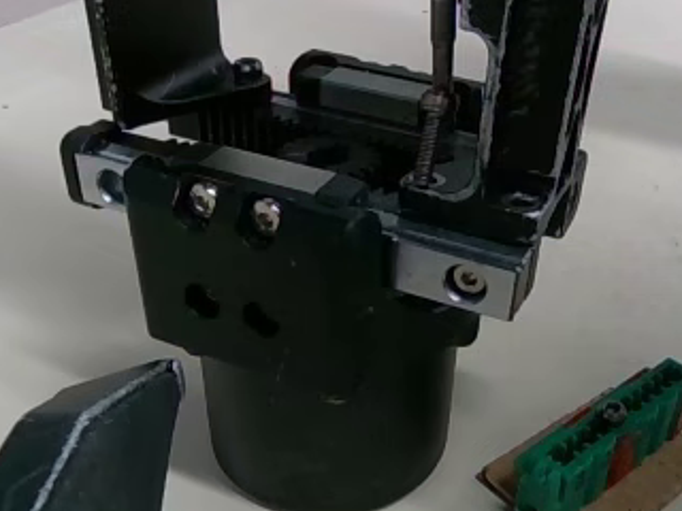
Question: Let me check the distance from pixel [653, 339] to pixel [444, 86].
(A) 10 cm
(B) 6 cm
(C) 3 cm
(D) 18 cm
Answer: A

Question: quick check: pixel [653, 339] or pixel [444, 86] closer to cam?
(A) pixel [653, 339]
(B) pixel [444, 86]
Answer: B

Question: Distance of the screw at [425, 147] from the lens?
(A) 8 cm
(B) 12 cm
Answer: B

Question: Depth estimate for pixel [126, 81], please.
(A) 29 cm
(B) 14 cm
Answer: B

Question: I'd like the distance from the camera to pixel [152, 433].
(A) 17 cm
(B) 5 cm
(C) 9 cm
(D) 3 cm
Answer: C

